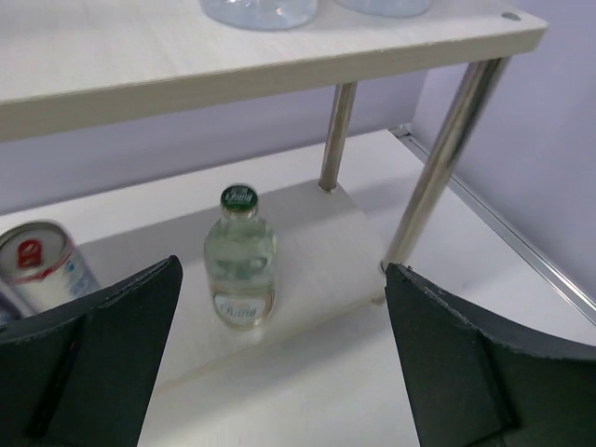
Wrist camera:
Input: The shelf at (x=326, y=233) closer than the small bottle at (x=238, y=270)? Answer yes or no.
Output: no
Input: Please give distance of the small bottle at (x=238, y=270) from the shelf at (x=326, y=233).
Output: 193 mm
Input: Depth estimate for the can at (x=42, y=265), please.
Output: Somewhere near 255 mm.
Input: Does the surface at (x=349, y=174) appear deeper in the image than the surface at (x=372, y=252)? Answer yes or no.
Output: yes
Input: I want to know how far the surface at (x=583, y=315) is from the camera.
Output: Roughly 500 mm from the viewpoint.
Input: Could you check which is nearer to the camera, the surface at (x=218, y=269) or the surface at (x=285, y=291)?
Output: It's the surface at (x=218, y=269).
